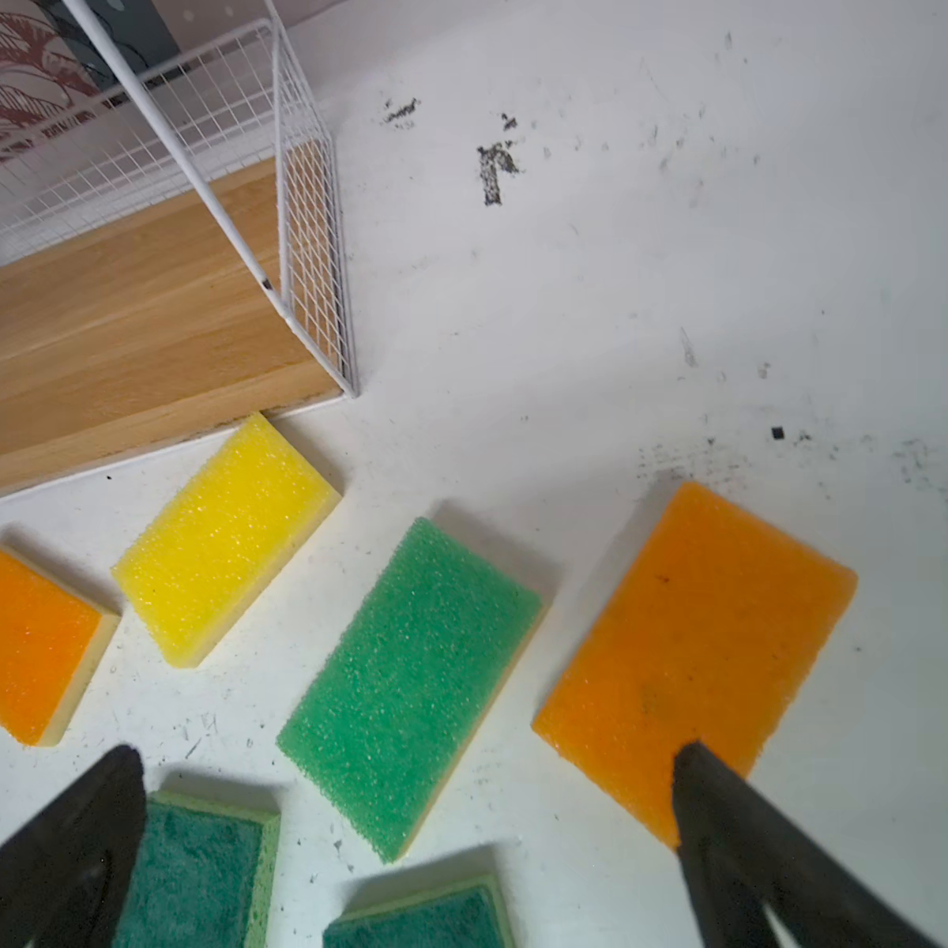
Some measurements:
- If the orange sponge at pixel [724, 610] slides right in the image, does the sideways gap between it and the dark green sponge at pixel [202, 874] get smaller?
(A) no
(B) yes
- A
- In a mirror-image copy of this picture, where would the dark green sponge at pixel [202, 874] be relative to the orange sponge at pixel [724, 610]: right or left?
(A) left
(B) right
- B
